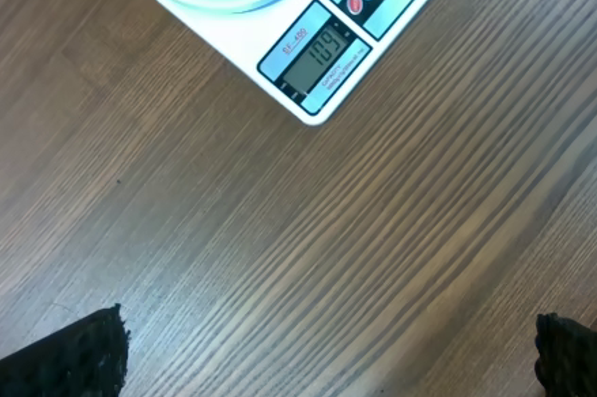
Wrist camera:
Q: Determine whether the gripper is lined up with the grey display at pixel x=317, y=56 to a tolerance of 1 centimetre.
A: No.
Q: Distance the end effector must still advance to come level with the grey display at pixel x=317, y=56?
A: 25.4 centimetres.
